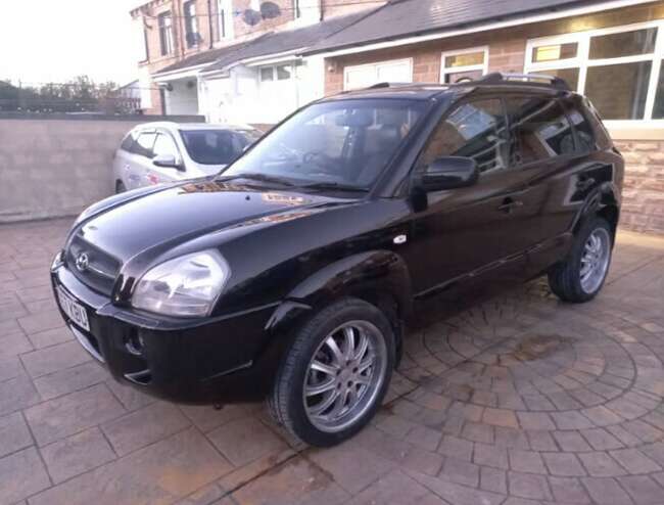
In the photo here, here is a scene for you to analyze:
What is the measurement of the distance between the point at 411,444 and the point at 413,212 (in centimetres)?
122

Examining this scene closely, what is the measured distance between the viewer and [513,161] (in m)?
3.27

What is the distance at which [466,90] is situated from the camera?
3.04 metres

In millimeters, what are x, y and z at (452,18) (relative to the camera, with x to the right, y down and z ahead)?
(2188, -4254, 8711)

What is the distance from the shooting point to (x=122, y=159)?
8219 millimetres

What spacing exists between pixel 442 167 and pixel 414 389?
1.38 m

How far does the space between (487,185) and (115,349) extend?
2.30 metres

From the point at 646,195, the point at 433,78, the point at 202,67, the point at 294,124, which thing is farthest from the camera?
the point at 202,67

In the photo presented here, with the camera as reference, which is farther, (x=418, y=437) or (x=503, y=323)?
(x=503, y=323)

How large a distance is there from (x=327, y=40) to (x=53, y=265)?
417 inches

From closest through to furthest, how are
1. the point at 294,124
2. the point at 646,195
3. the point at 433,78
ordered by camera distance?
the point at 294,124 < the point at 646,195 < the point at 433,78

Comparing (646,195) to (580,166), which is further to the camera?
(646,195)

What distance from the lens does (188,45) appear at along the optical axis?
2358cm

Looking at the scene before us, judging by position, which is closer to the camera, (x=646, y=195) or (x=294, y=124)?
(x=294, y=124)

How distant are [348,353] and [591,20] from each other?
741 centimetres

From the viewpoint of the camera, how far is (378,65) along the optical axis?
423 inches

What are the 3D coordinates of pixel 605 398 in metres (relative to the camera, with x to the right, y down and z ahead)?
(1.63, 0.87, 2.86)

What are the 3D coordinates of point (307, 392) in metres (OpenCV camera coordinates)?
(-0.12, 0.68, 2.33)

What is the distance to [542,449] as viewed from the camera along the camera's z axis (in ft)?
7.98

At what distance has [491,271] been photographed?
127 inches

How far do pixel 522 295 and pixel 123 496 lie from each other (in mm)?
3672

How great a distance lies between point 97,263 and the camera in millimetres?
2338

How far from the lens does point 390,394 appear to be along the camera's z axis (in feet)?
9.60
